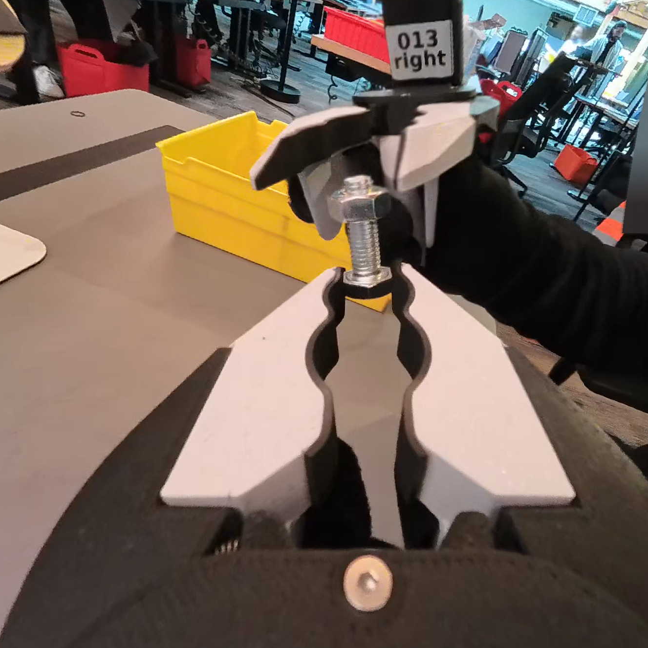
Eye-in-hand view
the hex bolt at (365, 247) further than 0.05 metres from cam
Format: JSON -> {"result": true}
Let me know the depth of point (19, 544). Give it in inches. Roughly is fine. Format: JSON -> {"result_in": 9}
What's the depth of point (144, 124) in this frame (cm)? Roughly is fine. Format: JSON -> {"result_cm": 70}
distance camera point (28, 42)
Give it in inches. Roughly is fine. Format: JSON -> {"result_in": 85}
